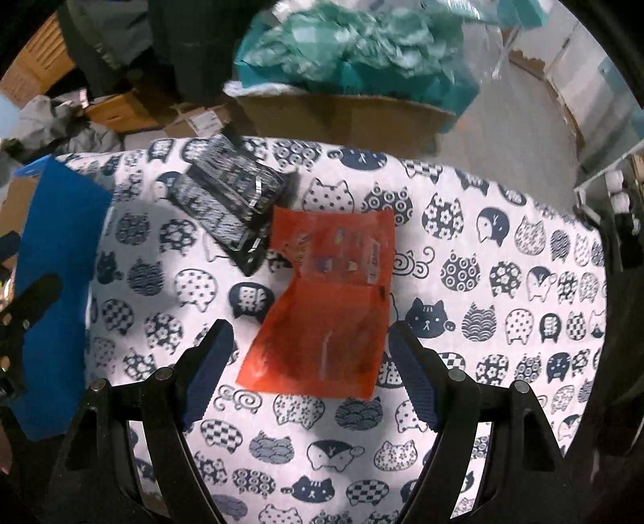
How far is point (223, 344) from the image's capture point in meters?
0.099

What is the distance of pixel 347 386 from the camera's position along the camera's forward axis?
0.166 metres

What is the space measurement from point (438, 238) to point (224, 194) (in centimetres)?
17.7

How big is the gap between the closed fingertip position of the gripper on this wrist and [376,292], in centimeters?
6.8

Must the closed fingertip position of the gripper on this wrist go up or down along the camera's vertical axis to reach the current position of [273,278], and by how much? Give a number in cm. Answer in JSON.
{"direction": "up", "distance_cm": 2.2}

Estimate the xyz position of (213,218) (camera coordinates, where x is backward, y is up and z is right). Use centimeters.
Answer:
(-17.9, 3.2, -7.6)

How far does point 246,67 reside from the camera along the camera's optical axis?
0.816 feet

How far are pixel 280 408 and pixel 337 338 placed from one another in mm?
86

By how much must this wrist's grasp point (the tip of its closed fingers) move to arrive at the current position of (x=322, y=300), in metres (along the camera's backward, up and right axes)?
(-0.034, 0.010, 0.006)

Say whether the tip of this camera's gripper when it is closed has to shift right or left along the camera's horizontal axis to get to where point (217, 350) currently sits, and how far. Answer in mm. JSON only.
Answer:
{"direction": "left", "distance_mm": 40}

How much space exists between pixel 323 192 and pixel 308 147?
4.2cm

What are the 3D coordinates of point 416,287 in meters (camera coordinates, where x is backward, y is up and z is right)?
(-0.193, -0.023, 0.087)

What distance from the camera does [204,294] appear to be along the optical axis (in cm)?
20.0

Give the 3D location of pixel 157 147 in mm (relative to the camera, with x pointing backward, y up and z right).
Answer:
(-209, 122, -167)

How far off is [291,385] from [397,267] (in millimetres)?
125

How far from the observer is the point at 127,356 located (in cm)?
18.0

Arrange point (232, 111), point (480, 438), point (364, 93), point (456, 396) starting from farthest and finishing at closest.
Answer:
point (232, 111) > point (364, 93) > point (480, 438) > point (456, 396)

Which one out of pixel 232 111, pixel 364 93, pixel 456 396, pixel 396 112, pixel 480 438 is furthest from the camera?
pixel 232 111

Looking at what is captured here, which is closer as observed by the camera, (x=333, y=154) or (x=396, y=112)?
(x=333, y=154)

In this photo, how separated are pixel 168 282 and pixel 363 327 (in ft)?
0.563

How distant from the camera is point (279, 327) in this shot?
6.36 inches

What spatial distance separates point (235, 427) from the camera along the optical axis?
17.9 centimetres

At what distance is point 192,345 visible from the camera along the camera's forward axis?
192 mm

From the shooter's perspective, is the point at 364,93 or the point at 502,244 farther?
the point at 364,93

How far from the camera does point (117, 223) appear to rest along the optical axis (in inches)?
7.61

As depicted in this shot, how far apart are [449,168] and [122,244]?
316 mm
